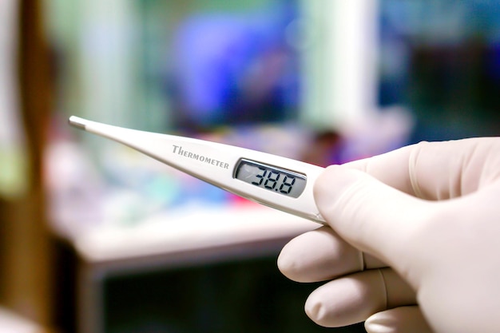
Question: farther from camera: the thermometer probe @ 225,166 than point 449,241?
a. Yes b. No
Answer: a

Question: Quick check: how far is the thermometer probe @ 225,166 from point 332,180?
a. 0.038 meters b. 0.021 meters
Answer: a

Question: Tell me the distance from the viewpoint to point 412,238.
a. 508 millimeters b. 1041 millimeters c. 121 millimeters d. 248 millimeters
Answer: d

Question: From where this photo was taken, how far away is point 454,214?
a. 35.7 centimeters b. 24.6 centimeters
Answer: b

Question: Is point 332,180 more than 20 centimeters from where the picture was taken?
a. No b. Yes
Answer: b

